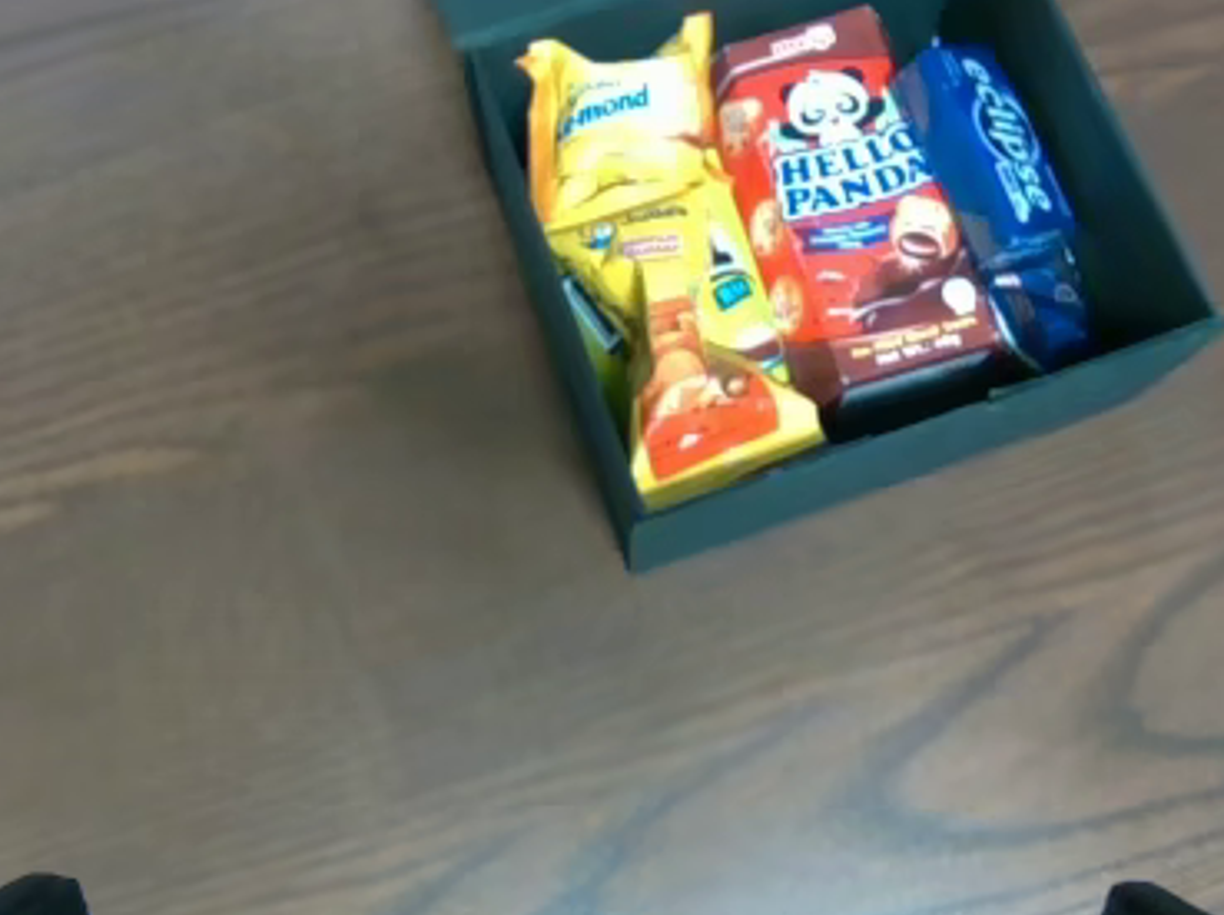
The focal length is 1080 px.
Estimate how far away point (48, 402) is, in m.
0.436
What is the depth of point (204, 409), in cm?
43.2
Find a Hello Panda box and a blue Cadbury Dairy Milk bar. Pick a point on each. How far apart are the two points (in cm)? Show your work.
Hello Panda box: pixel (860, 240), depth ≈ 38.0 cm
Blue Cadbury Dairy Milk bar: pixel (956, 101), depth ≈ 37.5 cm
Offset across the image ≈ 5.8 cm
Depth offset = 38.0 - 37.5 = 0.5 cm
Distance = √(offset across the image² + depth offset²) = √(5.8² + 0.5²) = 5.8 cm
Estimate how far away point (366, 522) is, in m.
0.419
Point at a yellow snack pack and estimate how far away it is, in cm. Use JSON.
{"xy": [618, 117], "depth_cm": 38.2}
